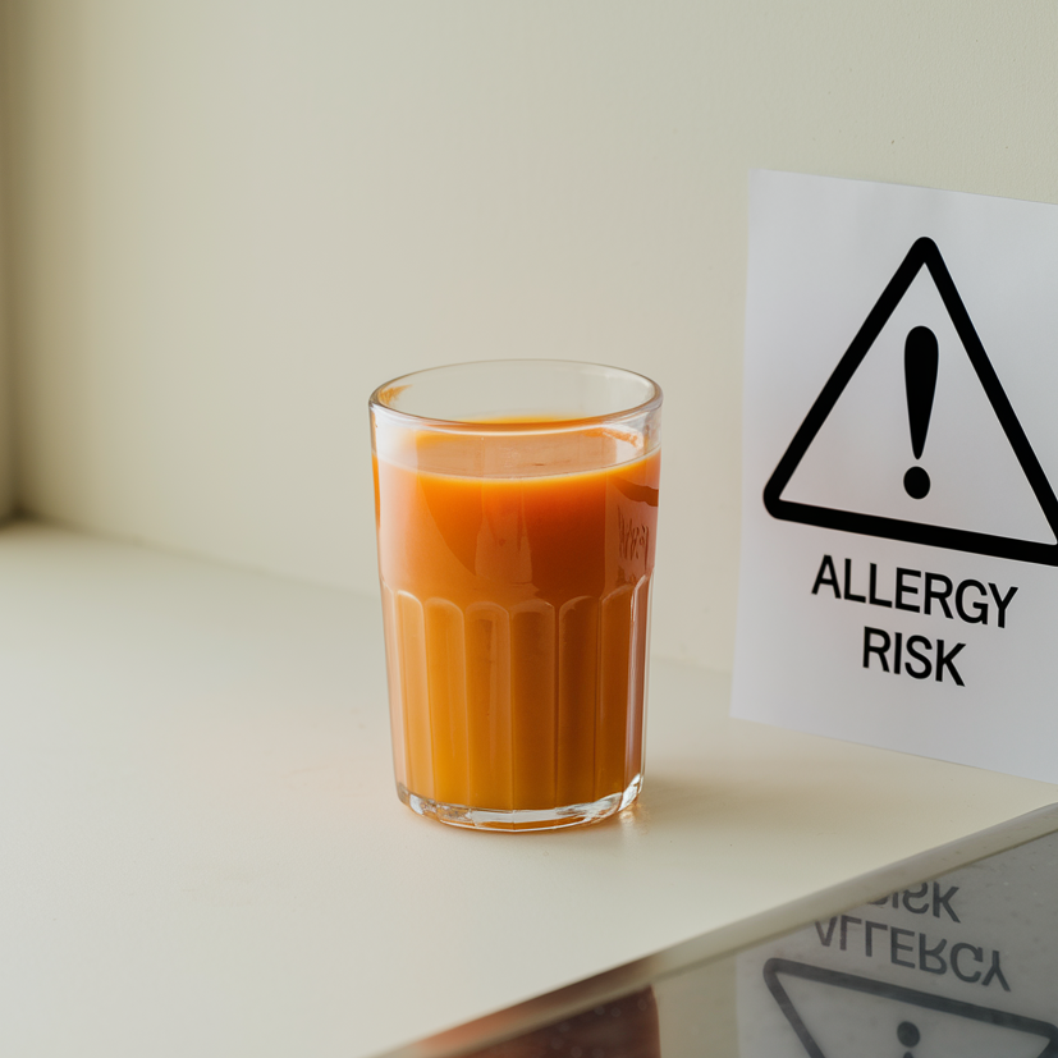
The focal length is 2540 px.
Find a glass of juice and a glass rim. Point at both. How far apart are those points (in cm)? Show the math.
Glass of juice: at (517, 585), depth ≈ 69.1 cm
Glass rim: at (514, 425), depth ≈ 68.9 cm
Difference in the image plane ≈ 4.3 cm
Depth difference = 69.1 − 68.9 = 0.2 cm
Straight-line distance = √(difference in the image plane² + depth difference²) = √(4.3² + 0.2²) = 4.3 cm
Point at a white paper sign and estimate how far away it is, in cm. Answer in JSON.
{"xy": [925, 470], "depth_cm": 74.9}
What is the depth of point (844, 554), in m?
0.766
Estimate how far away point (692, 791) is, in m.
0.744
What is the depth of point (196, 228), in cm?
91.3
